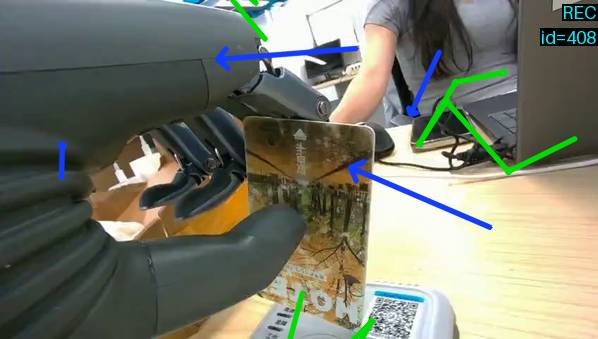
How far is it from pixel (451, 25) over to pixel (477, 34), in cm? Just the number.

4.7

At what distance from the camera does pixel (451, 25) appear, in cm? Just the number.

52.4

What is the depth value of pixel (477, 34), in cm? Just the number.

52.0

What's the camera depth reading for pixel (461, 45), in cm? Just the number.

53.5

